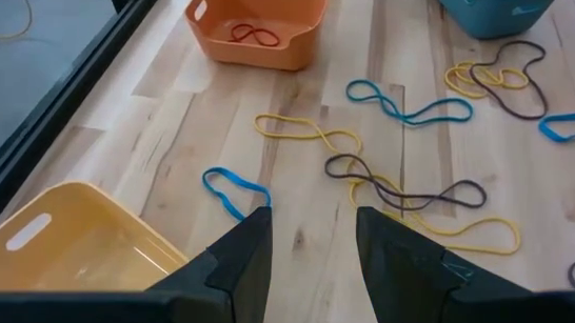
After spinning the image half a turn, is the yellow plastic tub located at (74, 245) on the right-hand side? yes
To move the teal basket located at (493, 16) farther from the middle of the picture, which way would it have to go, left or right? right
